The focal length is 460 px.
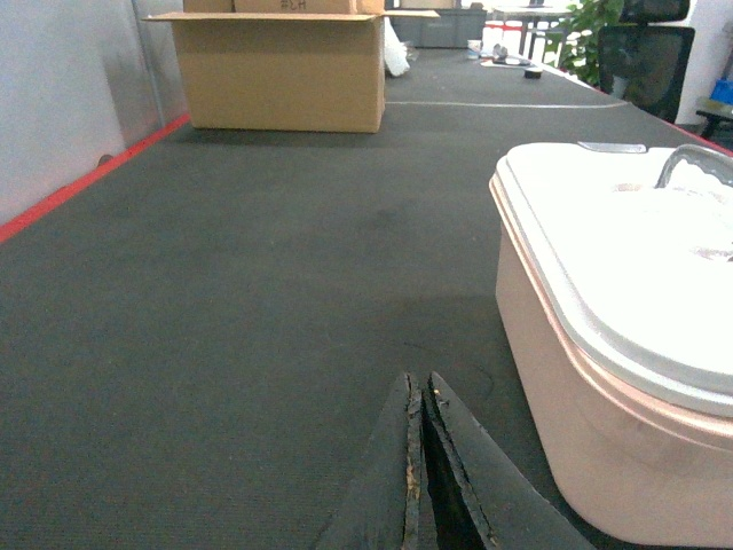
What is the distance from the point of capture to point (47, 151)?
2.587 ft

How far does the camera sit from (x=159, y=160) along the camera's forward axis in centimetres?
92.5

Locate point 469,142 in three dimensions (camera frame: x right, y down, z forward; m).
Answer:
(0.207, -0.326, 1.044)

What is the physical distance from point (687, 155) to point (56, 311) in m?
0.607

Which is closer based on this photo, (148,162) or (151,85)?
(148,162)

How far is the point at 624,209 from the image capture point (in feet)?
1.086

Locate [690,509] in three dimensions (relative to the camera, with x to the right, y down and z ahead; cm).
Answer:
(16.5, 11.8, 24.3)

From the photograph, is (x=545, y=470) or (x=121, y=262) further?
(x=121, y=262)

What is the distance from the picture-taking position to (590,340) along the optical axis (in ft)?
0.725

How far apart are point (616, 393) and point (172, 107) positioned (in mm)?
1327

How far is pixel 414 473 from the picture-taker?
7.0 centimetres

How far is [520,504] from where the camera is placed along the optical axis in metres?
0.064

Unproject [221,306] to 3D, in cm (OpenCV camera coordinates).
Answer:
(-16.9, 2.2, 50.2)

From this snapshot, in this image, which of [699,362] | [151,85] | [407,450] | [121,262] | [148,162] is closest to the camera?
[407,450]

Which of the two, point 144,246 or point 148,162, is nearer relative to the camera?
point 144,246

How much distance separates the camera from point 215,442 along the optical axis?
35.1 cm

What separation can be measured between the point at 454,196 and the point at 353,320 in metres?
0.383

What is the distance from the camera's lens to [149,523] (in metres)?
0.299

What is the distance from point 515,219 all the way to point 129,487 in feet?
1.110

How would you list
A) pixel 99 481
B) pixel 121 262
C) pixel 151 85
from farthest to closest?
pixel 151 85, pixel 121 262, pixel 99 481

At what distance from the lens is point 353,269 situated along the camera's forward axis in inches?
22.37

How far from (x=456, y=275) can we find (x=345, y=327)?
0.538 ft

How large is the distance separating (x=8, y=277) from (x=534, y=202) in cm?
60.3
